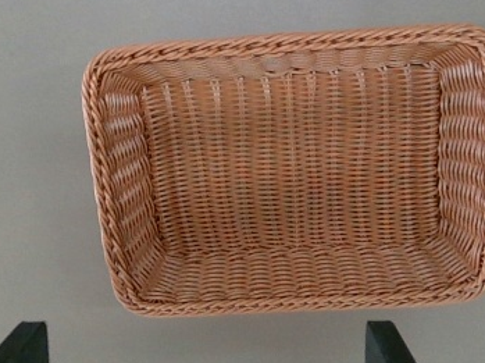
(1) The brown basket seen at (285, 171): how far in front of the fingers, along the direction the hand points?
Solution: around 13.4 in
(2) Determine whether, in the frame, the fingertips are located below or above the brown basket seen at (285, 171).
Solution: below
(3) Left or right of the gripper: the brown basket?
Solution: right
